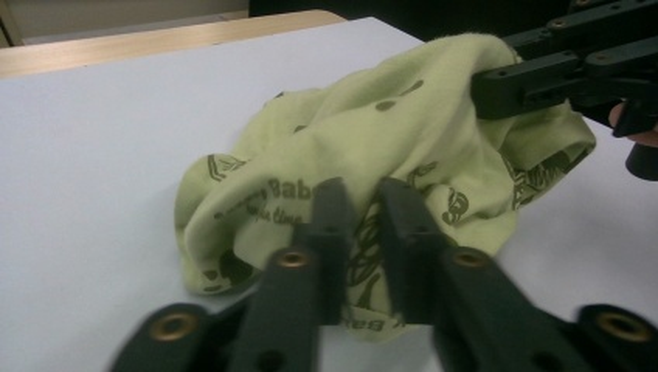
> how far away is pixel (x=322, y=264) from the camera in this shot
Approx. 74 mm.
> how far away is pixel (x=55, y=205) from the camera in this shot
Approx. 181 mm.
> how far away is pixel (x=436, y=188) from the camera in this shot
Approx. 120 mm.
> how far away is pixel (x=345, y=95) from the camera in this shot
Approx. 141 mm.
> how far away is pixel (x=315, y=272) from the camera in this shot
Approx. 67 mm.
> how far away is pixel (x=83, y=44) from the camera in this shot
Approx. 347 mm.
